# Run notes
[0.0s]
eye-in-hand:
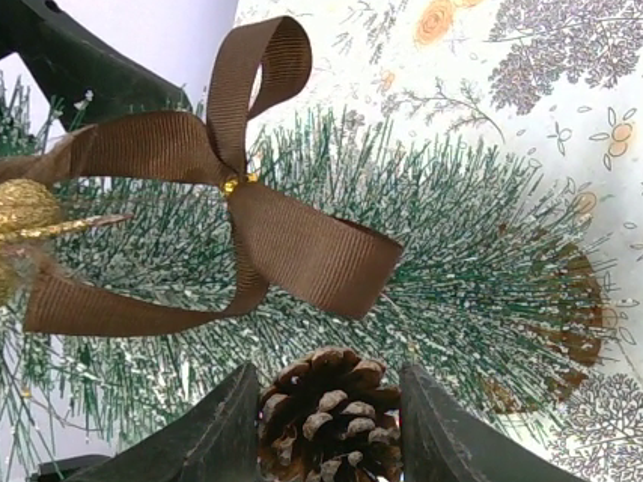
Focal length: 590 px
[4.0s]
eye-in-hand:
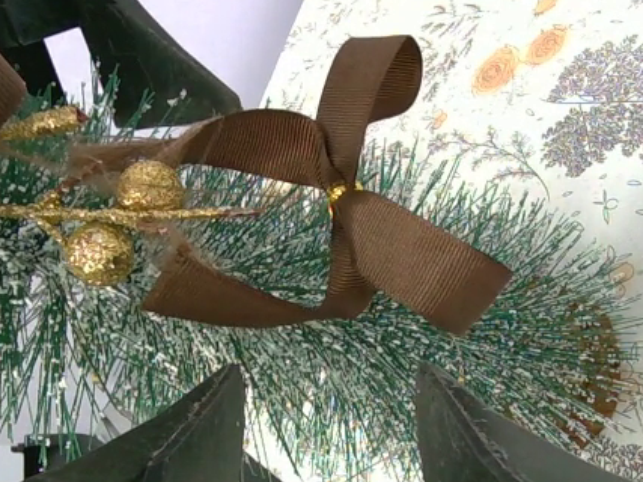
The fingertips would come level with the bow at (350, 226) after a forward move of 2.7 centimetres.
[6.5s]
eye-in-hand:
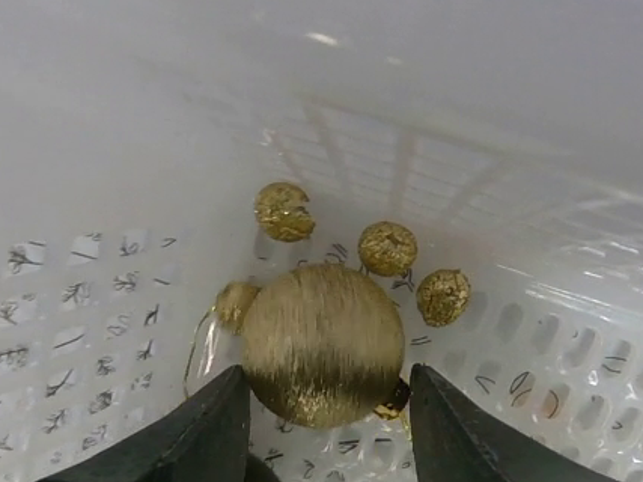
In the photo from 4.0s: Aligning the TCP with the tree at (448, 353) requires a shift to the right.
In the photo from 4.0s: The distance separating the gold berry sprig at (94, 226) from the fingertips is 6.6 centimetres.
